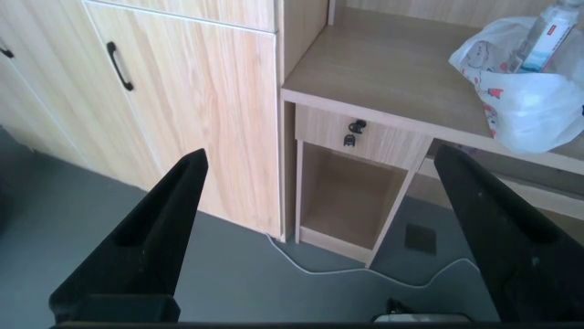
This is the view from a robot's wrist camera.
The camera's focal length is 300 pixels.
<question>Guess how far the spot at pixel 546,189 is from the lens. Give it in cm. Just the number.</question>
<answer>53.9</answer>
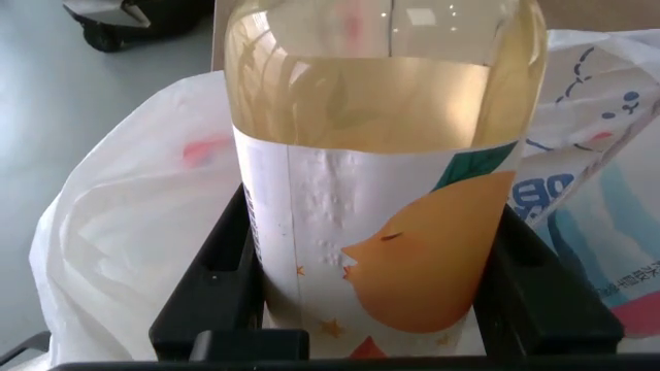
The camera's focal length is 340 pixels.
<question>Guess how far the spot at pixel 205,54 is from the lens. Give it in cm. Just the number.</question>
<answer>128.2</answer>
